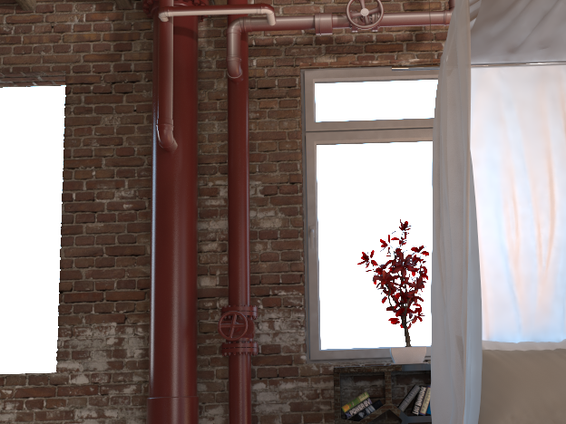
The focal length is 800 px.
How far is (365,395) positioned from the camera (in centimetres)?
415

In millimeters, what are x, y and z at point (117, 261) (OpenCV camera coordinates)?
(-952, 291, 4737)

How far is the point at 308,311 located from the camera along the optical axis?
4.72m

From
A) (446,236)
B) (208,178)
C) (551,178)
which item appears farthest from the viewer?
(208,178)

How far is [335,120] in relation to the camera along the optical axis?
491 cm

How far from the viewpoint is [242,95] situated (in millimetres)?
4647

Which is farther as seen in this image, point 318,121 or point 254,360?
point 318,121

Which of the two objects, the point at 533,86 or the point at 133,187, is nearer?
the point at 533,86

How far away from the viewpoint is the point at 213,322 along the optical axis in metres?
4.61

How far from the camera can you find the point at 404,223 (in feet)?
14.7

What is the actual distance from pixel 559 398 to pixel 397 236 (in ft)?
6.62

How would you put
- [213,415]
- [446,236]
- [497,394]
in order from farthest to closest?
1. [213,415]
2. [446,236]
3. [497,394]

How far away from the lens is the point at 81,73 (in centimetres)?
503

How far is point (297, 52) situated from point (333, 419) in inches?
86.8

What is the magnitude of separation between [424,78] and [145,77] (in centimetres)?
170

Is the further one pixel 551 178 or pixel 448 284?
pixel 551 178

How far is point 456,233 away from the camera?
9.56 ft

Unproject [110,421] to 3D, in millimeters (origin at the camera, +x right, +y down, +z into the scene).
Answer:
(-961, 1181, 4532)

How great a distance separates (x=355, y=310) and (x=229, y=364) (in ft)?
2.67

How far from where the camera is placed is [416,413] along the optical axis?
4108 millimetres

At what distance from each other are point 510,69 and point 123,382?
271 centimetres

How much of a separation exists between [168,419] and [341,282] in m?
1.26

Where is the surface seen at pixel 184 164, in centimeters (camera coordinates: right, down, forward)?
(-54, -26, 453)
